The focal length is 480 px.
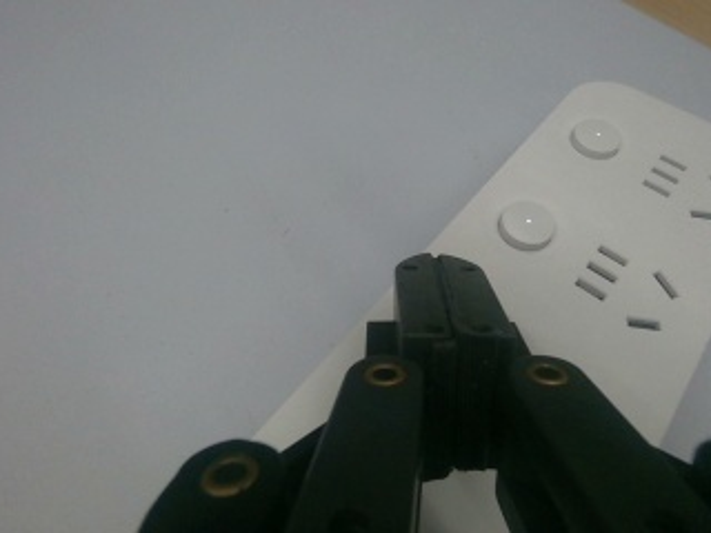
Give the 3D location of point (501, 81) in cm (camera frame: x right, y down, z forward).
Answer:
(6.5, -8.2, 21.0)

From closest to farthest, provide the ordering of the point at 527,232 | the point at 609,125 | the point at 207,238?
the point at 527,232, the point at 609,125, the point at 207,238

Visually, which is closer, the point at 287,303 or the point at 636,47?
the point at 287,303

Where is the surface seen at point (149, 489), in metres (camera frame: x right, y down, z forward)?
(-0.053, 0.058, 0.127)

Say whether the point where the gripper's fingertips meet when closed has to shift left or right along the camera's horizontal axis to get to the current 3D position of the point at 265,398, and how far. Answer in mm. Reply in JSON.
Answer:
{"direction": "left", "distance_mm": 40}

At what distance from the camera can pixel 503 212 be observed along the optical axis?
13.0 centimetres

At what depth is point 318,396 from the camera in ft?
0.290

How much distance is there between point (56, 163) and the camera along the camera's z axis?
0.188 metres

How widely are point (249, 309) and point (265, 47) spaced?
0.442 feet

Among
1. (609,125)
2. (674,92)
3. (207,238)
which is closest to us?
(609,125)

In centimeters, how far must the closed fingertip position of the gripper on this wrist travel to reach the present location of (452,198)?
7.4

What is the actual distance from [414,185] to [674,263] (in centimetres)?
8.9

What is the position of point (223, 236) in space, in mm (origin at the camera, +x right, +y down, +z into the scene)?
(-45, -10, 168)

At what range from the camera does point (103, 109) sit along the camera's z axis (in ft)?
0.667

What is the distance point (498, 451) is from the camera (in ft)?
0.243

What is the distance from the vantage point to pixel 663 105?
6.02 inches

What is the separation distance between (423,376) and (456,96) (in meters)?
0.165

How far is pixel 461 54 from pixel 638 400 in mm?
174

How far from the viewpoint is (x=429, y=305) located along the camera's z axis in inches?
3.30

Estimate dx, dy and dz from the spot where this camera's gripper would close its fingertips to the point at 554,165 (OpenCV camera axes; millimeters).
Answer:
(44, -36, 28)

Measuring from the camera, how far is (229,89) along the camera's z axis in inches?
8.22

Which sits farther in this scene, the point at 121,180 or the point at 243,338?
the point at 121,180

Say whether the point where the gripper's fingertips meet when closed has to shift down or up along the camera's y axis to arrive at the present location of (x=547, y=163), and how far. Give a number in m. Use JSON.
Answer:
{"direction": "up", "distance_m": 0.037}

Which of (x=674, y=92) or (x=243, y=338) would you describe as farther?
(x=674, y=92)

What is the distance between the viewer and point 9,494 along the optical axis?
12.7cm

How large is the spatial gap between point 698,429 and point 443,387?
4.08 inches

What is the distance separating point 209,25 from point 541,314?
0.208 m
